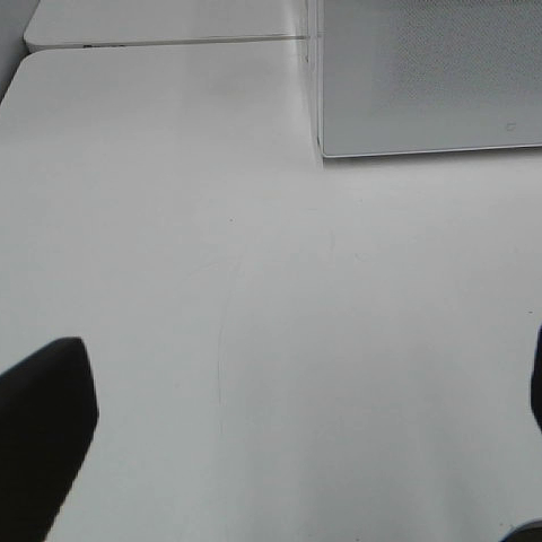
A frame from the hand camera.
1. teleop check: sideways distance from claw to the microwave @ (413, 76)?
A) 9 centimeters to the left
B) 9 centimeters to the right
B
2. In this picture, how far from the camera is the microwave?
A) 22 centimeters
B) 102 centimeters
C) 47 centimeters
C
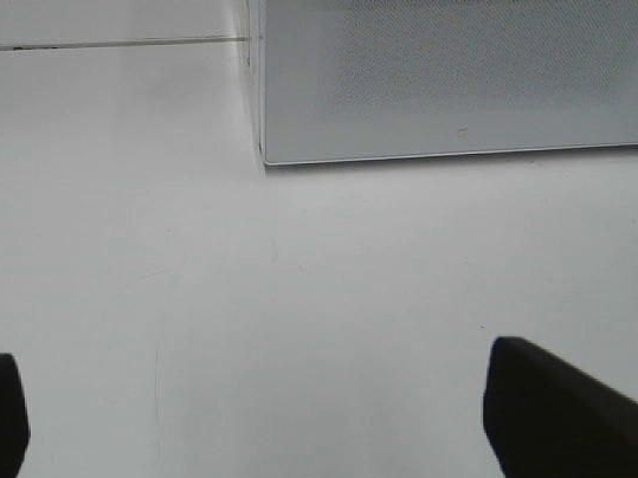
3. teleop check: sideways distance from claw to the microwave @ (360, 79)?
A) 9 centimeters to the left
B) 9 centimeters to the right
B
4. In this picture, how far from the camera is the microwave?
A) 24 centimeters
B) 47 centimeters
B
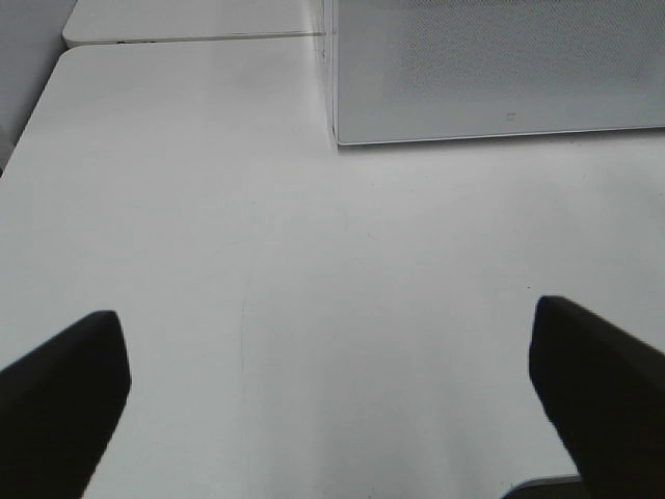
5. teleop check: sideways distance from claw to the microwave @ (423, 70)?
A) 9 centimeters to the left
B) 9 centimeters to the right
B
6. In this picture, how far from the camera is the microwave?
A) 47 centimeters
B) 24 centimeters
A
